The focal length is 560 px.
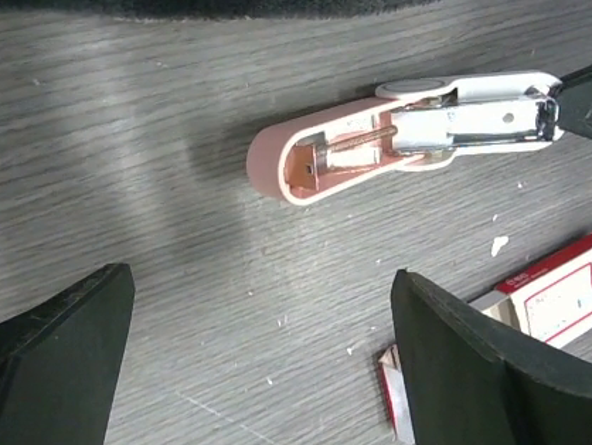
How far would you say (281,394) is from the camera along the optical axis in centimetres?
20.8

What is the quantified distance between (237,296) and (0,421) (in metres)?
0.120

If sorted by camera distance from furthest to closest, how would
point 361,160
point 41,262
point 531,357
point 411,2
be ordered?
point 361,160 → point 41,262 → point 411,2 → point 531,357

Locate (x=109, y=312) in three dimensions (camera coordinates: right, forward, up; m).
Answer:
(-0.043, 0.126, -0.021)

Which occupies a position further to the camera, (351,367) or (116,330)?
(351,367)

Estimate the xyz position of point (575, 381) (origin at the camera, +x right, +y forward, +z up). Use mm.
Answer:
(38, 77, -22)

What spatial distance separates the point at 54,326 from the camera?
0.316ft

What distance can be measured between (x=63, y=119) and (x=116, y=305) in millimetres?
61

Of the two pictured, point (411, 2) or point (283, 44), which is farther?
point (283, 44)

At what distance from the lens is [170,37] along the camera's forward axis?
0.547 ft

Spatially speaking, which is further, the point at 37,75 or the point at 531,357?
the point at 37,75

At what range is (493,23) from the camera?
22.3cm

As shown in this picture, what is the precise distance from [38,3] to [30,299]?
0.085 meters

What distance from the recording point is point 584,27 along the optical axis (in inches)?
9.70

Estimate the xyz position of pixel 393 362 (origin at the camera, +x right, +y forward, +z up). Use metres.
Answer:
(0.039, 0.227, -0.056)

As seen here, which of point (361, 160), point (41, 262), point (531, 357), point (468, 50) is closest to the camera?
point (531, 357)

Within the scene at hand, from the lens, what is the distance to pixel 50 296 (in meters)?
0.164

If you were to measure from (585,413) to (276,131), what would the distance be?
132mm

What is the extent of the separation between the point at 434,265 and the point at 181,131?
0.119 meters

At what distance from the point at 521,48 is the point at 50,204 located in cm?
19.3

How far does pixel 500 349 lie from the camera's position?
92 mm

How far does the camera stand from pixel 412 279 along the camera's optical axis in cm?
13.5

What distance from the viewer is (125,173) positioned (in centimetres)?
16.8
